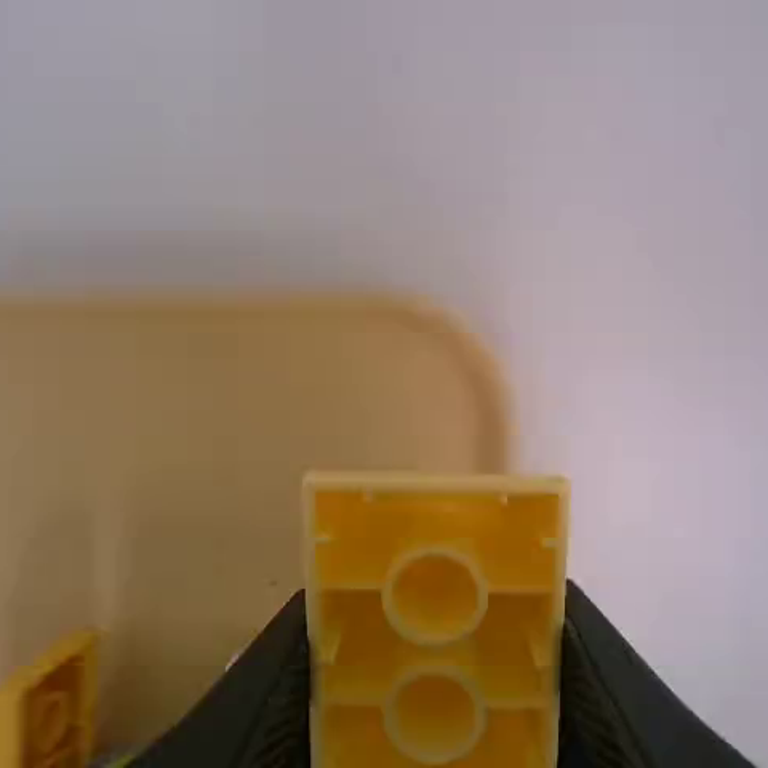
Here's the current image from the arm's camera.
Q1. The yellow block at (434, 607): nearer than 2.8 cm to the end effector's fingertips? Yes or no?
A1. yes

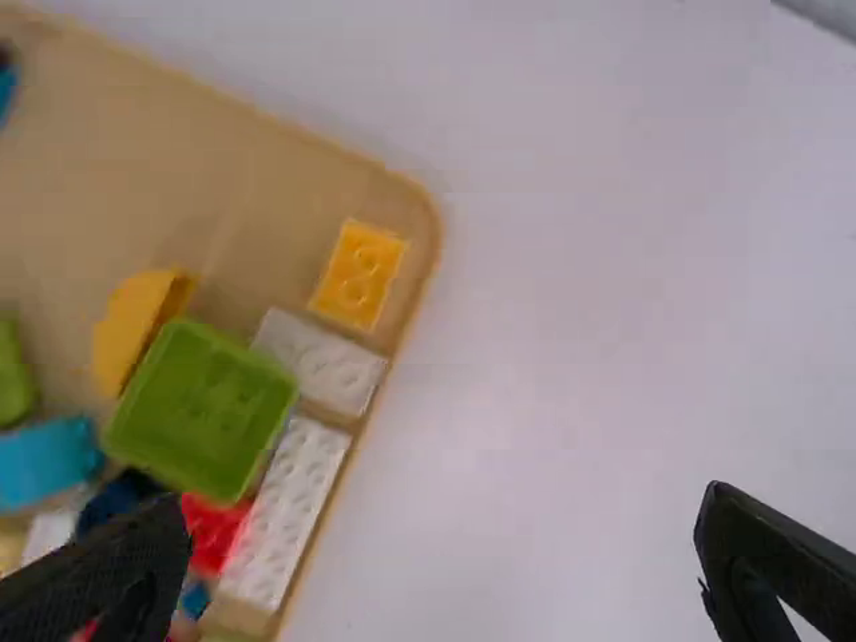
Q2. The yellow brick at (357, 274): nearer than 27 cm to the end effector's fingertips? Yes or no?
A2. yes

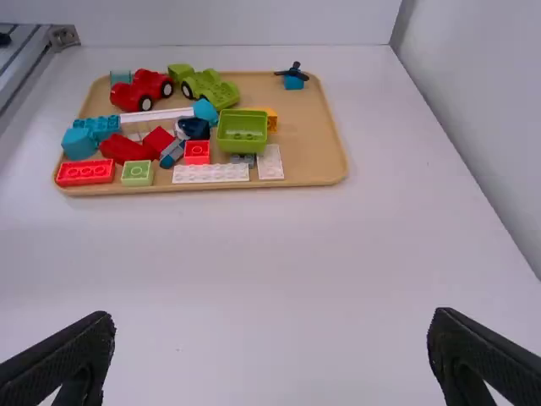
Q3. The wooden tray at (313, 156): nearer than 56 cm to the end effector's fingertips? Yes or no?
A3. yes

